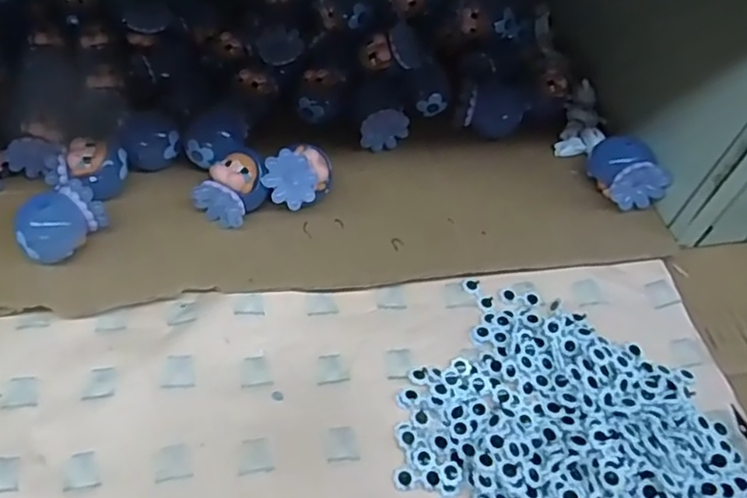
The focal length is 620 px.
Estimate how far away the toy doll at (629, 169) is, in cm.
44.4
